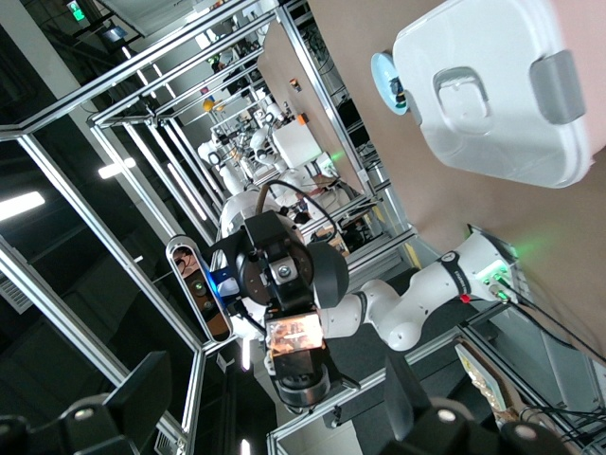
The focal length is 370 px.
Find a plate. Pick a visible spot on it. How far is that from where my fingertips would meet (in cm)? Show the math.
Where the fingertips would meet: at (281, 362), depth ~ 16.4 cm
Plate: at (382, 62), depth ~ 100.5 cm
Forward = object depth - fingertip depth = 100.5 - 16.4 = 84.1 cm
Right of the fingertips ~ 22.2 cm
Down from the fingertips ~ -52.0 cm
Total distance = sqrt(forward**2 + right**2 + down**2) = sqrt(84.1**2 + 22.2**2 + (-52.0)**2) = 101.3 cm
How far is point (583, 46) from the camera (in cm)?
33.1
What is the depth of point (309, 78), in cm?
210.3
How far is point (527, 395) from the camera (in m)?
1.49
